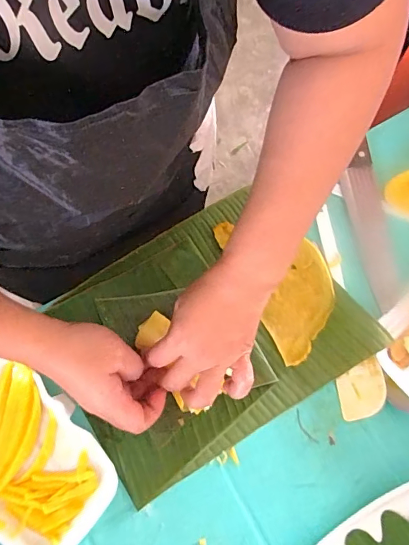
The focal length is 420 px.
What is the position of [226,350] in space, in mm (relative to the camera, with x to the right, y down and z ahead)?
(17, 62, 364)

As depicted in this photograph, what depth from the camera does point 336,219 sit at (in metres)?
0.51

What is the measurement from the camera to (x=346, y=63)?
0.29 meters

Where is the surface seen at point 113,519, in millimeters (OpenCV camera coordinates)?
(-86, 223, 412)

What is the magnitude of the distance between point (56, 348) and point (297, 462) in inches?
10.15

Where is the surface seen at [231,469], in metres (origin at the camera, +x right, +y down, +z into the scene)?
(0.023, 0.184, 0.432)

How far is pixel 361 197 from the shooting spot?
517mm

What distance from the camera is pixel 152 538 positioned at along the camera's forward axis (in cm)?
41.2

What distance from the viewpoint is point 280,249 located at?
345 millimetres

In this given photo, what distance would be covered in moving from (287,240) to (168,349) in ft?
0.44

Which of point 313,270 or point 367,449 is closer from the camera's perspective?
point 367,449

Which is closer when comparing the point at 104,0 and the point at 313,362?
the point at 104,0

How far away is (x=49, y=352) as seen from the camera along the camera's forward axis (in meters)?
0.34

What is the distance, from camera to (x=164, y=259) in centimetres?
48.8

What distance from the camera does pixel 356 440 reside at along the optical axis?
0.44m

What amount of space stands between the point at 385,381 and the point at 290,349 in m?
0.09

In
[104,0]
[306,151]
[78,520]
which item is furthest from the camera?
[78,520]

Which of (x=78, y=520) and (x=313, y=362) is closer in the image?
(x=78, y=520)

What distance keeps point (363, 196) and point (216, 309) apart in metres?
0.27

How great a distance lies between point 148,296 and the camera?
473 millimetres

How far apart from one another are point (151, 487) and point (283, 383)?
6.37 inches

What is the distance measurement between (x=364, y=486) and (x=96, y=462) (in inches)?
9.86

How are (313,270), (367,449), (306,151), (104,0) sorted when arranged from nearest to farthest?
(104,0), (306,151), (367,449), (313,270)
